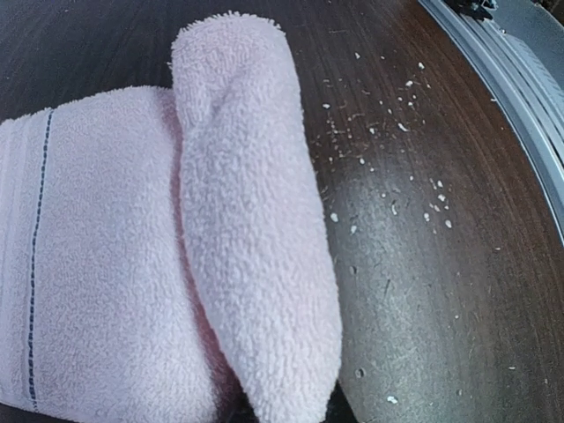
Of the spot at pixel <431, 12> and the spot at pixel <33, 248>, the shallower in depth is the spot at pixel <33, 248>.
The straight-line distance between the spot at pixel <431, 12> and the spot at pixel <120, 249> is 35.3cm.
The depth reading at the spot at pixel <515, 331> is 11.7cm.
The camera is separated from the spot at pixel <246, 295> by 6.9cm.
